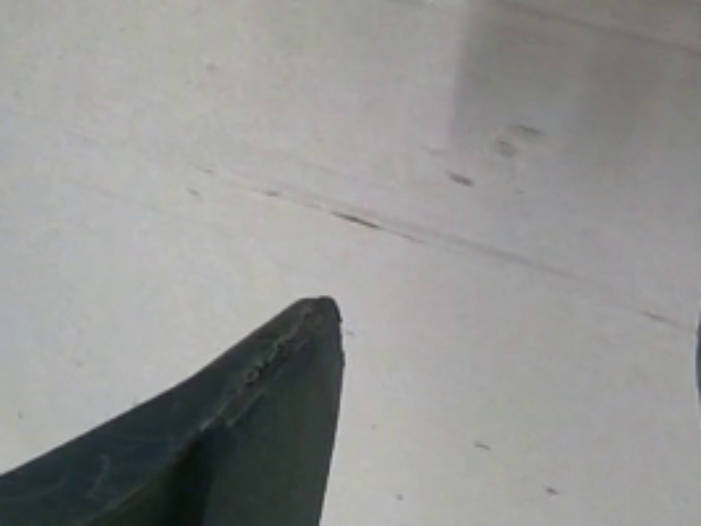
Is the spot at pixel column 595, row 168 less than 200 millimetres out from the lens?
Yes.

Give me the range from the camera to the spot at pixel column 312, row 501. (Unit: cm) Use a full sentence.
The spot at pixel column 312, row 501 sits 13.5 centimetres from the camera.

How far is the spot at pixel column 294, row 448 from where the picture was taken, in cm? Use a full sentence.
The spot at pixel column 294, row 448 appears at a camera distance of 12.4 centimetres.

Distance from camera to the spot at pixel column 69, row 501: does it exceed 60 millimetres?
Yes.

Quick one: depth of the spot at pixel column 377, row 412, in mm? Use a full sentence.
The spot at pixel column 377, row 412 sits 252 millimetres from the camera.

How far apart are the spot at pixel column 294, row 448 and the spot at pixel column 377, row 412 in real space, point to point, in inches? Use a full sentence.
The distance from the spot at pixel column 294, row 448 to the spot at pixel column 377, row 412 is 5.1 inches.

